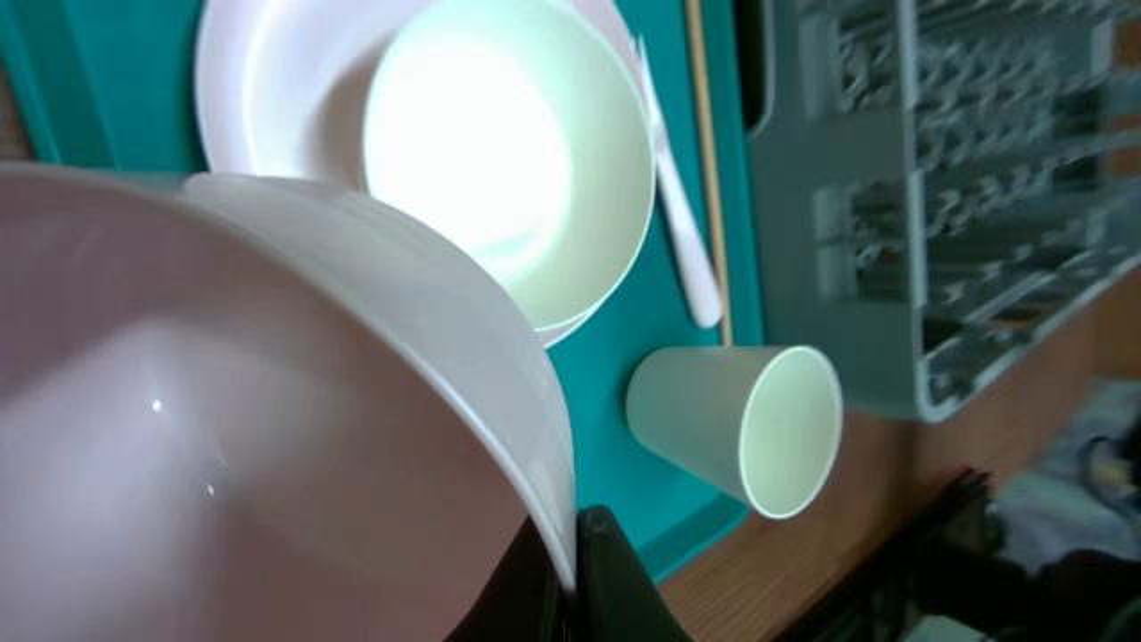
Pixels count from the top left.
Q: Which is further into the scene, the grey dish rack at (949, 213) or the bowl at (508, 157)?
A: The grey dish rack.
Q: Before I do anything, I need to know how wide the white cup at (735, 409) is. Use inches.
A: Roughly 2.5 in.
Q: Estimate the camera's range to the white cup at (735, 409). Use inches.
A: Roughly 9.4 in.
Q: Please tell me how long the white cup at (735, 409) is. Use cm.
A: Roughly 9.9 cm.
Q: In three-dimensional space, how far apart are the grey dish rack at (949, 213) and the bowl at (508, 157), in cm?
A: Roughly 40.8 cm.
